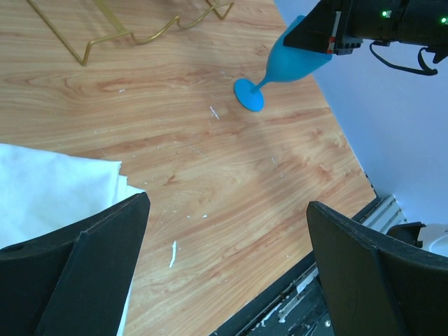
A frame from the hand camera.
* **gripper advance to level with the white cloth located at (50, 190) (mm):** 81
* **the white cloth located at (50, 190) offset left or right (mm):** left: 189
